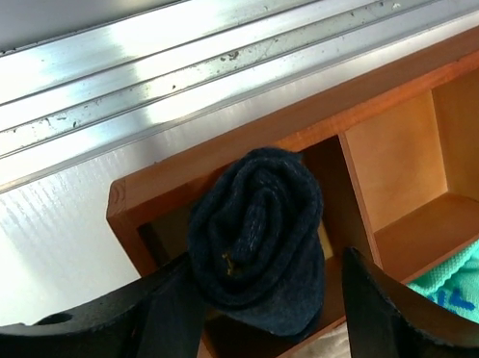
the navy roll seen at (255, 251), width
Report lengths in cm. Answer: 4.5
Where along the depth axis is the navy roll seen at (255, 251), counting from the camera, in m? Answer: 0.122
